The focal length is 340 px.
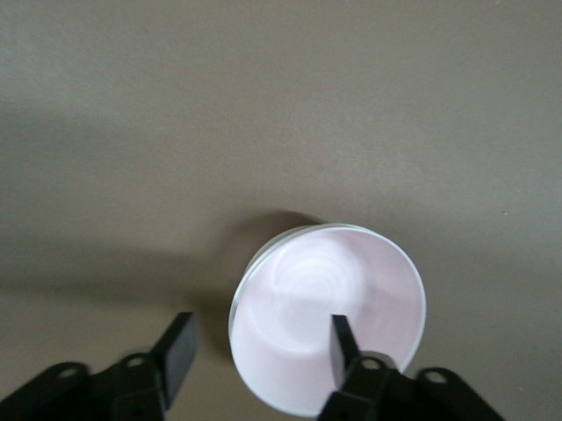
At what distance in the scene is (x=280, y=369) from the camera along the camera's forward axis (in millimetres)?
209

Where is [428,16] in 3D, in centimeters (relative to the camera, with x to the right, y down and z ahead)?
(9.7, -13.3, 22.6)

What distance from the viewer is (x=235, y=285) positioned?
0.228m

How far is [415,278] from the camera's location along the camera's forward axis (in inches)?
7.80

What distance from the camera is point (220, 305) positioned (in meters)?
0.228

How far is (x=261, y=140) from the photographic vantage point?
8.49 inches

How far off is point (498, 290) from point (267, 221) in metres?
0.205

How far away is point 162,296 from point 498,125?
0.882 feet

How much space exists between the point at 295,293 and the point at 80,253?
0.134 meters

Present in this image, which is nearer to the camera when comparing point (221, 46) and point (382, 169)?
point (221, 46)

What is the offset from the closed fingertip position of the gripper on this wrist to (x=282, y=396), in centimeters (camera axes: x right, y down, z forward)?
(0.9, 4.3, 3.1)

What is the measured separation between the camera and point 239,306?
194 millimetres

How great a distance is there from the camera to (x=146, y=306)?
217mm

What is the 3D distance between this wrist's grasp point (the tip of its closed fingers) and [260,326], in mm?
54

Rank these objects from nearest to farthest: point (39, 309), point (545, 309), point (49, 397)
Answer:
point (49, 397)
point (39, 309)
point (545, 309)

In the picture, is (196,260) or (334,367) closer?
(334,367)

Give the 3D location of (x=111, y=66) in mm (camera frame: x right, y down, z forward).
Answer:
(-97, -84, 190)

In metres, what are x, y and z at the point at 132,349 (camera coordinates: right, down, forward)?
(-0.098, 0.088, 0.219)

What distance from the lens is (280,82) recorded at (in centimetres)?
21.2

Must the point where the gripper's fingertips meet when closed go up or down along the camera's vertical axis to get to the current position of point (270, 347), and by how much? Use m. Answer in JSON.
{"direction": "down", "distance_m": 0.023}

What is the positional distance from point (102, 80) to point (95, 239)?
0.093m

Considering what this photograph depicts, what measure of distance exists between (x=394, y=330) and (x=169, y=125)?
0.604 feet

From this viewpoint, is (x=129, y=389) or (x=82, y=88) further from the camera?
(x=82, y=88)

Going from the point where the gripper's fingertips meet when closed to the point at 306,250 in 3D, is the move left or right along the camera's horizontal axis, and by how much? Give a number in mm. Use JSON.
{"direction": "right", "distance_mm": 25}

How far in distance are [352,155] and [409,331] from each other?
117 millimetres

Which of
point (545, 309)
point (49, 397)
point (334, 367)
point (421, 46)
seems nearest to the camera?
point (49, 397)

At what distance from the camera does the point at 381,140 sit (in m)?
0.234
